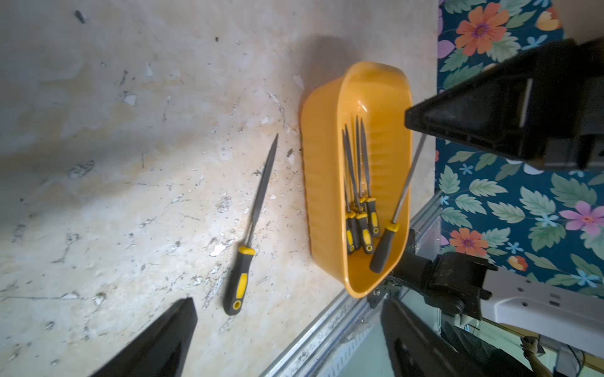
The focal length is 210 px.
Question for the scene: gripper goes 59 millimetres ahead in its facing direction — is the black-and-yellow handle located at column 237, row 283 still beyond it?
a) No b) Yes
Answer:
b) Yes
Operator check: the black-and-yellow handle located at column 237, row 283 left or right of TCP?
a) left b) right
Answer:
a) left
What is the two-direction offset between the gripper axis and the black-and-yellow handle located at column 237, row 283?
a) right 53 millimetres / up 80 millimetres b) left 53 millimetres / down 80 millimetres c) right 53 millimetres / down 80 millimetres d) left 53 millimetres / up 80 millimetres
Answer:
b) left 53 millimetres / down 80 millimetres
